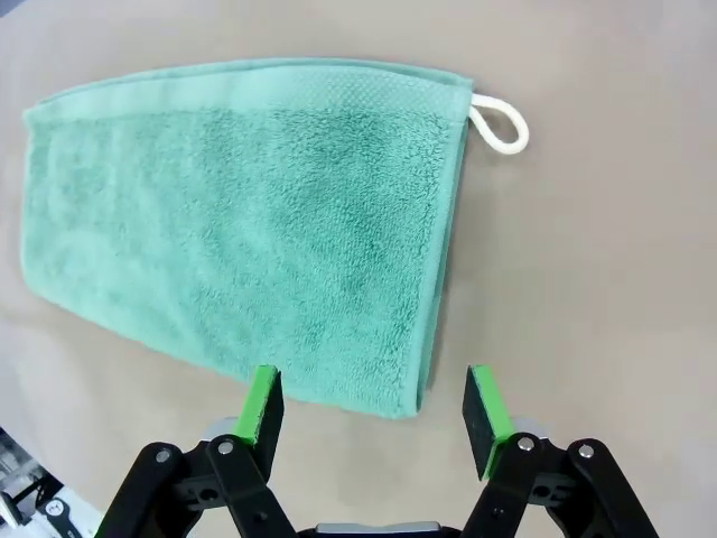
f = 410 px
estimated 3D distance, the spot at pixel [449, 321] to the spot at pixel [363, 25] = 15.2 centimetres
how much farther the spot at pixel [65, 114] is than the spot at pixel [449, 321] = 4.9 centimetres
the spot at pixel [615, 346] camera range = 17.1 centimetres
the spot at pixel [229, 327] depth from viewpoint = 23.1 centimetres
